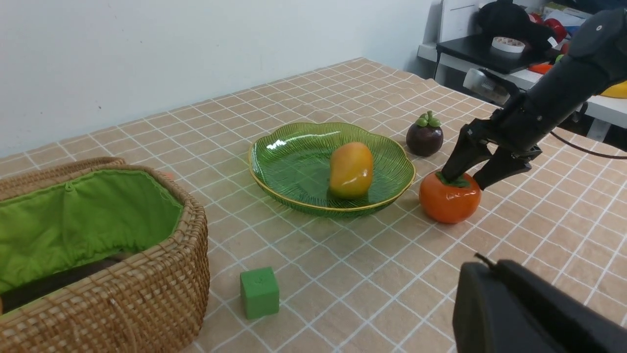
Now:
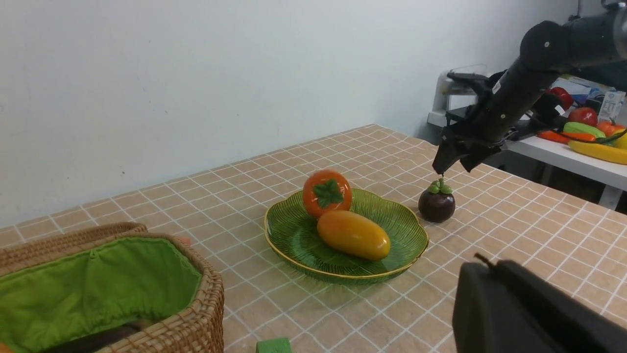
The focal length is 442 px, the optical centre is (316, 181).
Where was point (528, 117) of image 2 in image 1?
[520, 50]
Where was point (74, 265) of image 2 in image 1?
[49, 198]
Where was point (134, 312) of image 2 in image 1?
[117, 246]
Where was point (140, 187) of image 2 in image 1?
[119, 122]
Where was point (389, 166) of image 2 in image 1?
[377, 101]
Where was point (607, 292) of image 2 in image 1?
[589, 221]
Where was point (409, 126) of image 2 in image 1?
[399, 60]
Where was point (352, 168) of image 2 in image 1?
[339, 103]
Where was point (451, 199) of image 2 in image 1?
[440, 132]
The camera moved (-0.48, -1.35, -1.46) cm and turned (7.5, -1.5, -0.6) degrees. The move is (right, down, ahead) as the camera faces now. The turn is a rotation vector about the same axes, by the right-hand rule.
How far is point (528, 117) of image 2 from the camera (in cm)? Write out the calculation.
Same point in image 1: (520, 50)
Lens distortion: small
With the camera's turn undone = (520, 50) rotated by (-7.5, 1.5, 0.6) degrees = (529, 112)
Parallax in y = 112 − 117 = -5 px, too small to triangulate
Depth ≈ 143.1 cm
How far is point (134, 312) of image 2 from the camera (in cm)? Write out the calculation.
Same point in image 1: (117, 246)
Lens distortion: small
With the camera's turn undone = (117, 246) rotated by (-7.5, 1.5, 0.6) degrees = (124, 303)
Parallax in x = 124 − 134 = -10 px
Pixels from centre = 124 − 316 = -192 px
Depth = (focal length × move right − pixels from centre × move ahead) / parallax = (442 × (-0.48) − (-192) × (-1.46)) / (-10) = (-212.16 − 280.32) / (-10) = -492.48 / (-10) = 49.2 cm
